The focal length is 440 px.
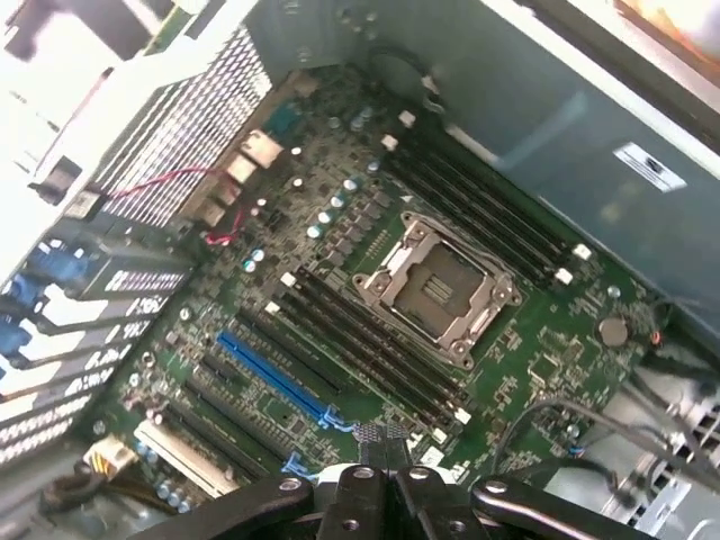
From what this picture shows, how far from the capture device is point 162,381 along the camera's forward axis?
0.31 metres

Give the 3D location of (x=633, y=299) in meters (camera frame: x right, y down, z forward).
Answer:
(0.194, 0.017, 0.310)

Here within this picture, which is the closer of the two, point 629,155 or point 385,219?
point 629,155

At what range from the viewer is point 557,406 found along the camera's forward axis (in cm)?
29.3

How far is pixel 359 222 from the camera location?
1.003ft

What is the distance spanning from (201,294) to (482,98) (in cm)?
22.3

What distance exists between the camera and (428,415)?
0.989 feet

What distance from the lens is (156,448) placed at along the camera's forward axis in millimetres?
296

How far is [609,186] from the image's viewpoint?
0.780 ft

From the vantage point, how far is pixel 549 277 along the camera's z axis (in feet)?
0.99

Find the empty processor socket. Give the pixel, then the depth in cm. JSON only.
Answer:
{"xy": [437, 287], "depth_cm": 31.0}

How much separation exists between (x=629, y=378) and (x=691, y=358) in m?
0.05

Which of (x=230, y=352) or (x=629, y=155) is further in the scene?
(x=230, y=352)

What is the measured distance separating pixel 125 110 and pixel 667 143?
21.3 centimetres

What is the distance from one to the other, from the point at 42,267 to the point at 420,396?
0.23m

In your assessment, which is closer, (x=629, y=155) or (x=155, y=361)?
(x=629, y=155)

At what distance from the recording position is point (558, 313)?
31.0 cm

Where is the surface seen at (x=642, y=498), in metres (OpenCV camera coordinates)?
(0.200, 0.157, 0.308)
